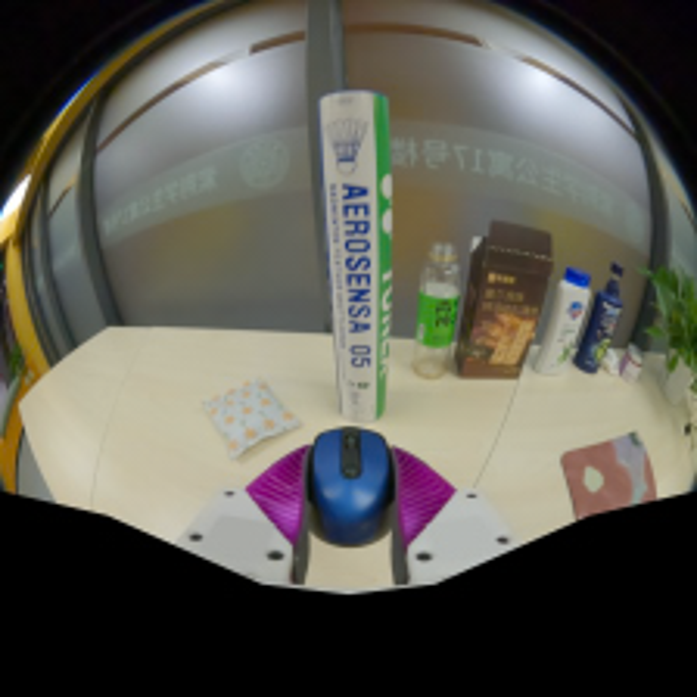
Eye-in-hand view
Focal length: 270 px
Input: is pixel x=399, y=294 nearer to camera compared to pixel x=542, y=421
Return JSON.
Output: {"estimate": false}
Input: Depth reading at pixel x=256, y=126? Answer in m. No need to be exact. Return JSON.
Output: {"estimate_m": 0.41}
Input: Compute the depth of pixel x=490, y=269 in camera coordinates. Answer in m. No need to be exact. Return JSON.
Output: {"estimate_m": 0.32}
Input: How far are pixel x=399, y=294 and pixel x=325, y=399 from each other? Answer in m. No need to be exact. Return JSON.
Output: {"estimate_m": 0.32}
